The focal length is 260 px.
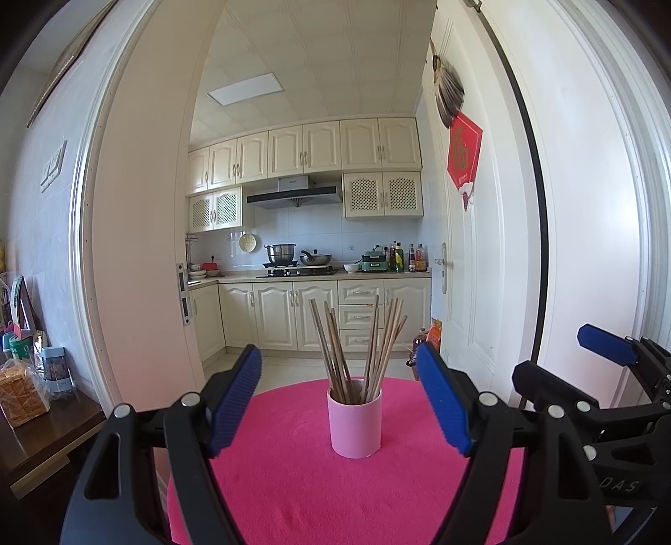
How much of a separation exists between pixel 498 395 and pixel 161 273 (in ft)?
2.84

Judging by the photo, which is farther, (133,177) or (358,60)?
(358,60)

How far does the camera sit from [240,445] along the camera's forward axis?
13.72 inches

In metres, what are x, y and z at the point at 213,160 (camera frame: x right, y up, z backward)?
(-1.375, 1.330, -2.407)

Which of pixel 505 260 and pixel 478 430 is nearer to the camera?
pixel 478 430

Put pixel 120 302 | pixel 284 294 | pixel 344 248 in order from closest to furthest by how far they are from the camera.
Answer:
pixel 120 302
pixel 284 294
pixel 344 248

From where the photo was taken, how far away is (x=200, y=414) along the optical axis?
2.78 inches

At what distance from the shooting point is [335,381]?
14.85 inches

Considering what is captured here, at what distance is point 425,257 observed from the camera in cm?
226.5

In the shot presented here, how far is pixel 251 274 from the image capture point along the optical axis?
8.445 feet

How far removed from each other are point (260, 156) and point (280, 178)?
0.34 metres

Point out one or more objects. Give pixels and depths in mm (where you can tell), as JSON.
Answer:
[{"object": "round pink table", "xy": [294, 495], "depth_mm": 252}, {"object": "white door", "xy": [482, 260], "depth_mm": 728}, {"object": "dark wooden side table", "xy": [38, 436]}, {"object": "pink cup", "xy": [355, 424], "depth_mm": 320}]

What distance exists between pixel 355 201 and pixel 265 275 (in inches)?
44.33

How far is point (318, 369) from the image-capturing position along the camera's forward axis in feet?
7.10

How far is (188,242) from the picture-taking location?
2.65 m

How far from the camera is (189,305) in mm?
535

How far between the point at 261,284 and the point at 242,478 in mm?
2177

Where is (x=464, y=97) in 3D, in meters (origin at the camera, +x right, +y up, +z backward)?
(0.438, 0.632, -0.643)
